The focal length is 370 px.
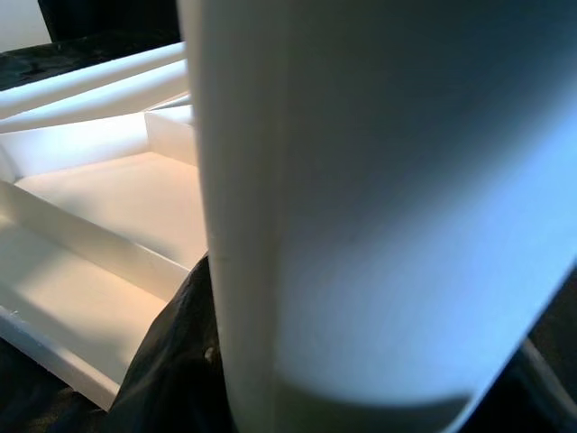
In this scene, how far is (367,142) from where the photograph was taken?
41 mm

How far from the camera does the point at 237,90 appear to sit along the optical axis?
44 mm

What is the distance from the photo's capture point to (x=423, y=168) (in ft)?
0.139

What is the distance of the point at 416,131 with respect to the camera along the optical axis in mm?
40

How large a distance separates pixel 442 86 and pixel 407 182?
0.011 m

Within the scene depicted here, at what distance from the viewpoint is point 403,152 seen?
0.042 m

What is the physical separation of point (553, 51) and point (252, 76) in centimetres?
3.2

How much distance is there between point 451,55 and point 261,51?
2.0 centimetres

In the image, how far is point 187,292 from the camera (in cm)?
6.7

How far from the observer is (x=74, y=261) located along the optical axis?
18.5 cm

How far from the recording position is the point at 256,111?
1.71 inches

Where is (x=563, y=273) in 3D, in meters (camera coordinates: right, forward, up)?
(0.043, 0.056, -0.010)

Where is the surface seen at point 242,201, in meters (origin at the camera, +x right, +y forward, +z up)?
(-0.006, 0.050, 0.001)

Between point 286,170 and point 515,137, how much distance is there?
27mm

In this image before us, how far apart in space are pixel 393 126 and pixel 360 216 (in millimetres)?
12

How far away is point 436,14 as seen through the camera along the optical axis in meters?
0.036

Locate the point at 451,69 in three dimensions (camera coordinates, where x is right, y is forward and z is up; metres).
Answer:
(0.017, 0.037, 0.015)
